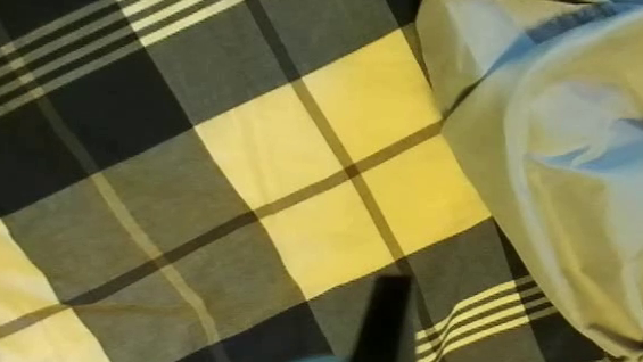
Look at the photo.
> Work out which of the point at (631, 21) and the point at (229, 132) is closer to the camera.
the point at (631, 21)
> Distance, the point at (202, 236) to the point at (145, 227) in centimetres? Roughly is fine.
about 4 centimetres
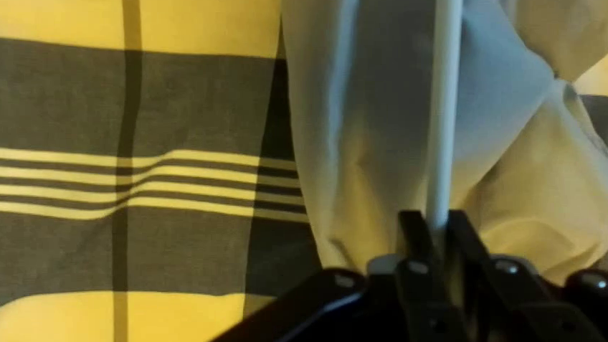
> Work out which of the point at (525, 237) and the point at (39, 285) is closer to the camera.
the point at (525, 237)
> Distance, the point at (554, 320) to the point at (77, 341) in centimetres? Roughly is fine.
about 32 centimetres
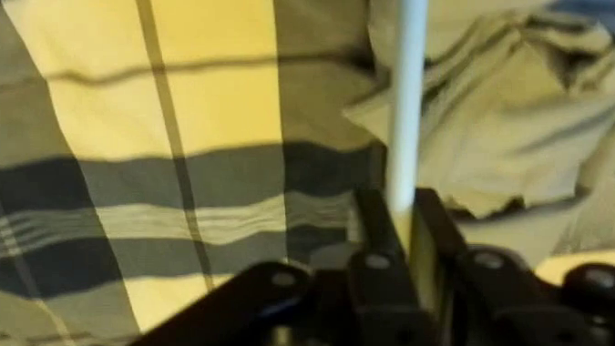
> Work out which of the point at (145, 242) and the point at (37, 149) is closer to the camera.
the point at (37, 149)
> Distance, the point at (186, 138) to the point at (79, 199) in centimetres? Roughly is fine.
about 10 centimetres
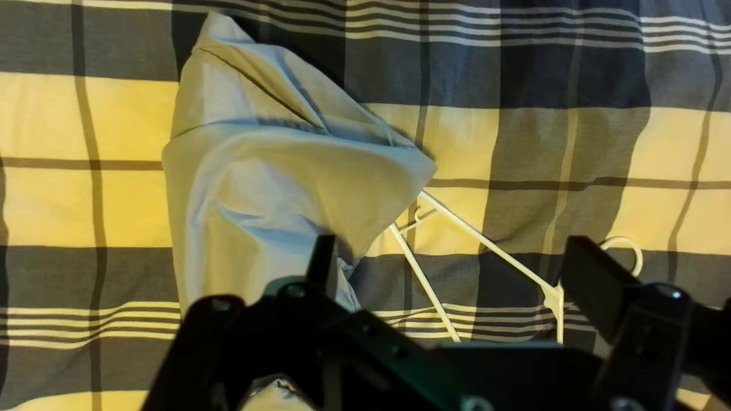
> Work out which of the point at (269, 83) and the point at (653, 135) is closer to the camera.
the point at (269, 83)
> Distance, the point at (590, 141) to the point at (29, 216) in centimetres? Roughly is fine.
about 54 centimetres
